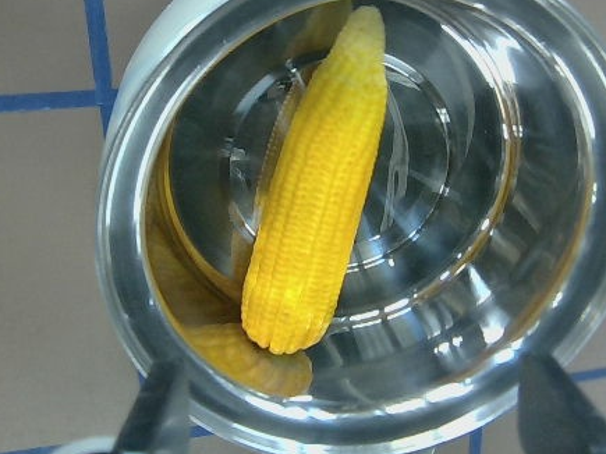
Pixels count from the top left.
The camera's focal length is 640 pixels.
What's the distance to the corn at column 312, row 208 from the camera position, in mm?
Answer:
305 mm
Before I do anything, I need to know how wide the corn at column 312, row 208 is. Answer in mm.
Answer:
45 mm
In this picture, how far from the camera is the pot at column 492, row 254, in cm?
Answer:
34.2 cm
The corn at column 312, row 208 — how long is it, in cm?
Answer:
17.4 cm
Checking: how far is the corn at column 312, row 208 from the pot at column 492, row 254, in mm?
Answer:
107 mm
